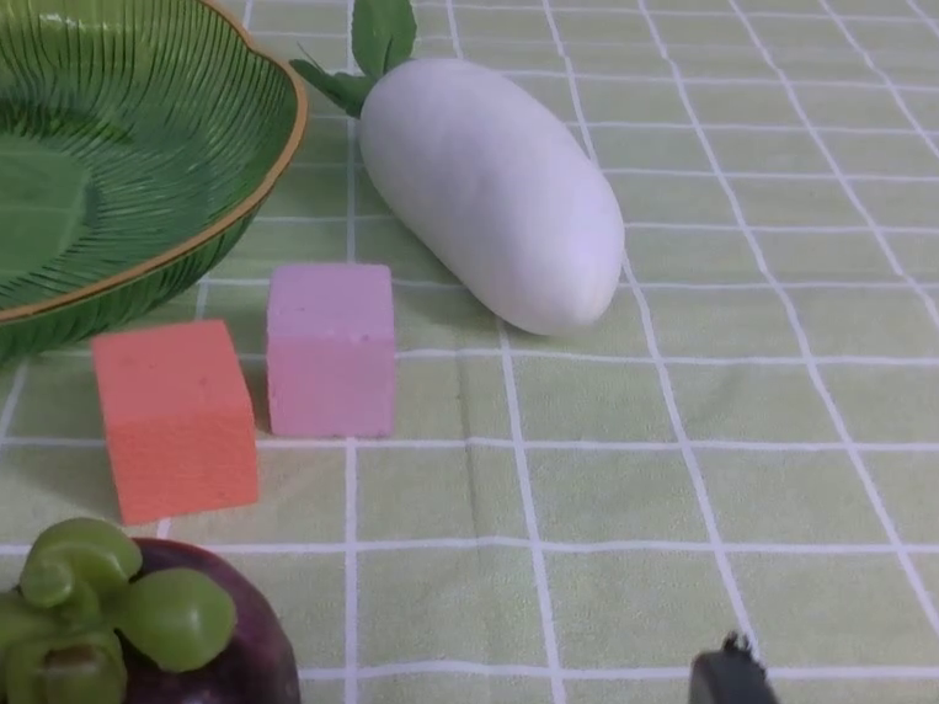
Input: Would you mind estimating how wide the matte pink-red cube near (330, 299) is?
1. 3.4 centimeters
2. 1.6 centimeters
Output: 1.
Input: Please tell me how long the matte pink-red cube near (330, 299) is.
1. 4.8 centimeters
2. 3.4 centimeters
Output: 1.
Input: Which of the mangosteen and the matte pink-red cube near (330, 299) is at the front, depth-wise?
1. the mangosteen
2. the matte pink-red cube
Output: 1.
